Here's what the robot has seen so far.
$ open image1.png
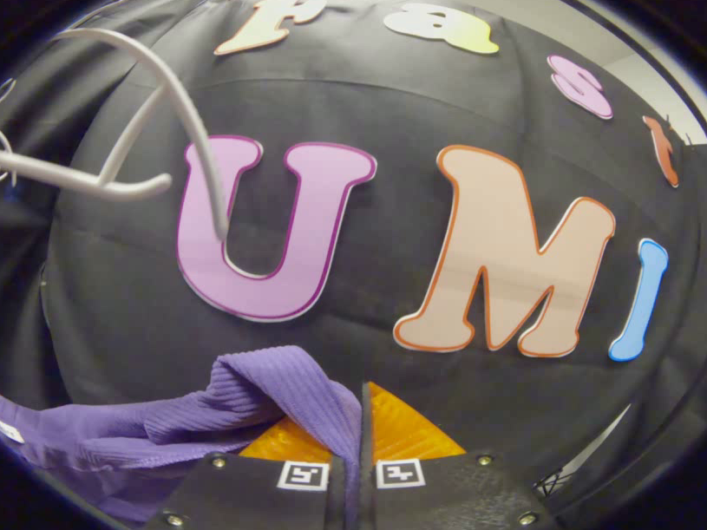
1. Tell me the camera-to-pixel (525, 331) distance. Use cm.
About 35.4 cm.
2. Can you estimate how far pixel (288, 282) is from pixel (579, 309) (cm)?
About 46.7 cm.
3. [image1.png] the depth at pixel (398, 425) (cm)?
About 8.8 cm.
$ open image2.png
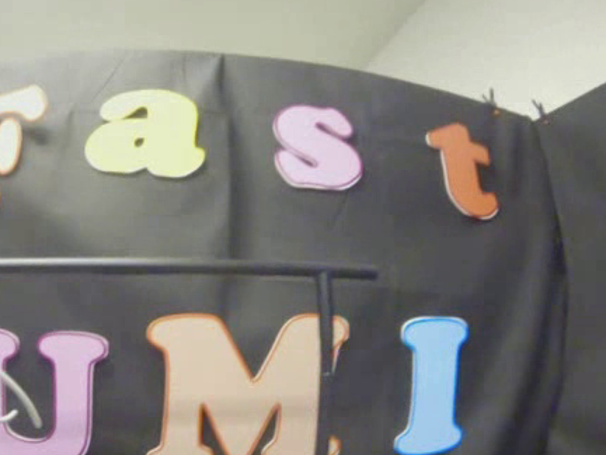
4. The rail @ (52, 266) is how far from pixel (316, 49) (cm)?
About 206.9 cm.
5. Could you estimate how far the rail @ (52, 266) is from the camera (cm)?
About 39.8 cm.
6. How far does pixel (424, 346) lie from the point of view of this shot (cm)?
About 85.5 cm.
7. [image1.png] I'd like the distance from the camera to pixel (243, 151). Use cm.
About 36.0 cm.
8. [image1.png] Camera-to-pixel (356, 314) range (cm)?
About 36.5 cm.
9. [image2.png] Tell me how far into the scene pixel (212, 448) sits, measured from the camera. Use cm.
About 66.8 cm.
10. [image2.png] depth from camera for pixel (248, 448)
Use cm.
About 68.2 cm.
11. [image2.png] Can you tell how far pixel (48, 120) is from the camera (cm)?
About 84.8 cm.
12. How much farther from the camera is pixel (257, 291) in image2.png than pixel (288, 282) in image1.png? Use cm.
43.0 cm.
